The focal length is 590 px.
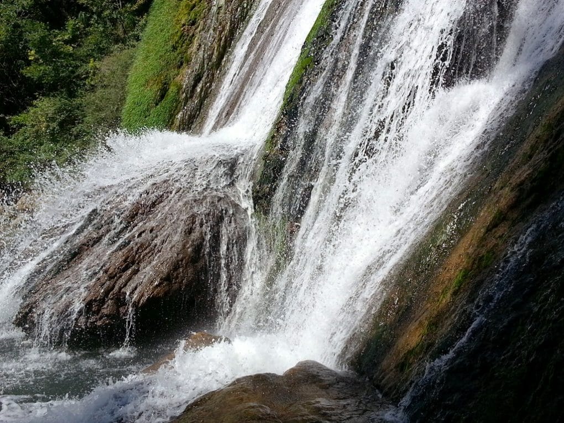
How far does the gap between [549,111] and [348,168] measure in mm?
2863

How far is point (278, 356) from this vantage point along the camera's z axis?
570 cm

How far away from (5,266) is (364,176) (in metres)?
5.32

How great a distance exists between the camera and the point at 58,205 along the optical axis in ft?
28.5

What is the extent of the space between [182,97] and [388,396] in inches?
388

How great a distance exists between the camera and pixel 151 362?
6.66 m

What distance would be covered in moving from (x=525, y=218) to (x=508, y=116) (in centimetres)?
179

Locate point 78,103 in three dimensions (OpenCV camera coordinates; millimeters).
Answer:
(-5380, -2869, 15539)

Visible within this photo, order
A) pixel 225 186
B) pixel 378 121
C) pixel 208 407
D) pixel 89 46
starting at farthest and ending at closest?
pixel 89 46, pixel 225 186, pixel 378 121, pixel 208 407

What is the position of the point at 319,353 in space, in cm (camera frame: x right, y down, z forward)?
(34, 131, 542)

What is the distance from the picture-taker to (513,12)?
6.37 meters

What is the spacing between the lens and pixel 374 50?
7.34 meters

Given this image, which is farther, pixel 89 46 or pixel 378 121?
pixel 89 46

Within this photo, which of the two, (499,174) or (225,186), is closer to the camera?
(499,174)

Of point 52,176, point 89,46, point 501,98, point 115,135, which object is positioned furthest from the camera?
point 89,46

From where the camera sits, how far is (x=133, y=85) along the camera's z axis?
565 inches

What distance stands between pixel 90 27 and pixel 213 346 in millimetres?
15042

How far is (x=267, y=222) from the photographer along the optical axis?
7656 millimetres

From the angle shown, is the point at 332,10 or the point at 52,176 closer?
the point at 332,10

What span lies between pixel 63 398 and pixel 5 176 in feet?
34.5

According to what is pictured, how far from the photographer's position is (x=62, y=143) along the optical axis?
1464 cm

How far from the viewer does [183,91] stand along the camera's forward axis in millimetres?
12633

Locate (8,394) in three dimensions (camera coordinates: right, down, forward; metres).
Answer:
(-2.74, 1.84, 5.89)
